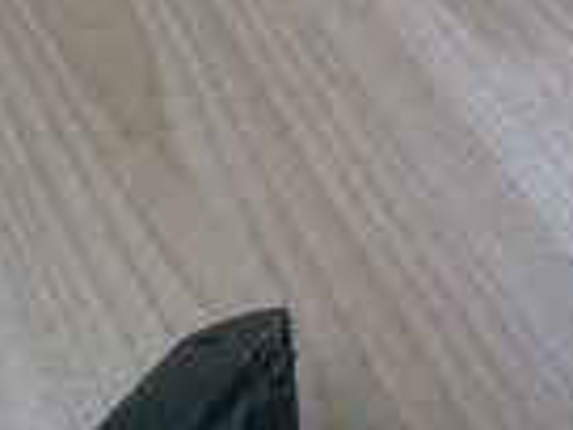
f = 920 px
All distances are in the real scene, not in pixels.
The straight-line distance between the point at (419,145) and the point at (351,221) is 1.5 cm.
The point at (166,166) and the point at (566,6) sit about 6.5 cm from each other.
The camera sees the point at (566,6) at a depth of 14.1 cm.
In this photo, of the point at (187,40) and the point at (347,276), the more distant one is the point at (187,40).
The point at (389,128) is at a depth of 13.3 cm.
